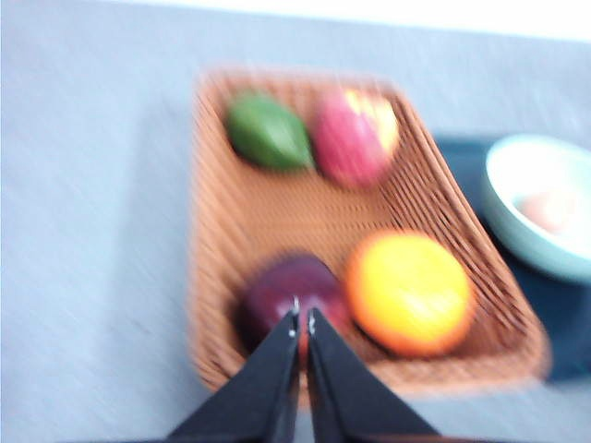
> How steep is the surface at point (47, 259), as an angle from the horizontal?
0°
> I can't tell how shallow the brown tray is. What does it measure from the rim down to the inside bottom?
5.6 cm
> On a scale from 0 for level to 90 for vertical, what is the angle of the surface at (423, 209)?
67°
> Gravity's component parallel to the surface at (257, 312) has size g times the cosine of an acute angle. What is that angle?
43°
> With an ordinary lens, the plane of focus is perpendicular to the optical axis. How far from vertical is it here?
46°
